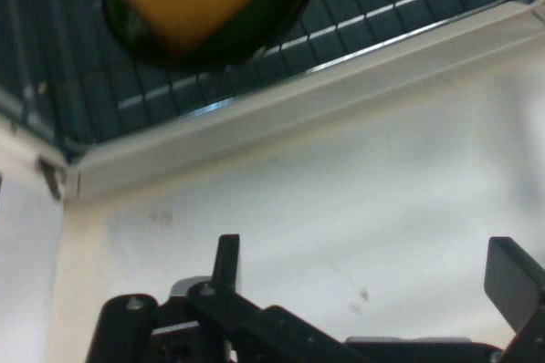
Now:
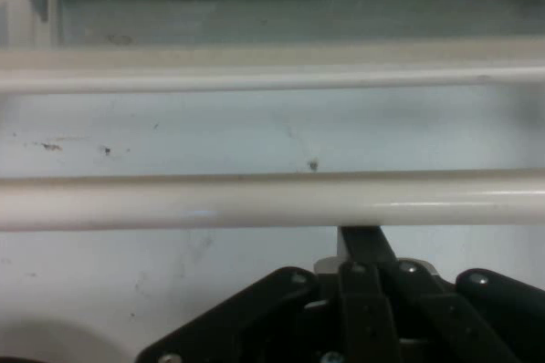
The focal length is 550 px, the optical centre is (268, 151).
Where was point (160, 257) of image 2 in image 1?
out of view
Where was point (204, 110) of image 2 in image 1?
[259, 268]
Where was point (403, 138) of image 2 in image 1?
[430, 244]
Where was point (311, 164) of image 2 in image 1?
[362, 294]
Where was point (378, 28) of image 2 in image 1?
[375, 132]
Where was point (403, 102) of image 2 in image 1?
[420, 207]
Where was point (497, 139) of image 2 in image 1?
[507, 220]
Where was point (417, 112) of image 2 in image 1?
[435, 214]
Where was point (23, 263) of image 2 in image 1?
out of view
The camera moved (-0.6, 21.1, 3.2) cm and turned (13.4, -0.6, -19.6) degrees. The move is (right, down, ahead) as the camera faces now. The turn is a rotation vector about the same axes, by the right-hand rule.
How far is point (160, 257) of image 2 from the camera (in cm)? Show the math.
Same point in image 1: out of view, so can't triangulate
Depth by eye: about 31.4 cm
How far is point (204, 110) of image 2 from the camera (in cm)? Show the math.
Same point in image 1: (259, 268)
Lens distortion: small
Without the rotation = (259, 268) rotated by (-13.4, 0.6, 19.6) degrees = (199, 399)
Disparity in y = 399 - 110 = 289 px
Pixels from centre = 399 - 151 = 248 px
Depth = (focal length * move down - pixels from centre * move ahead) / disparity = (550 * 21.1 - 248 * 3.2) / 289 = (11605 - 793.6) / 289 = 10811.4 / 289 = 37.4 cm
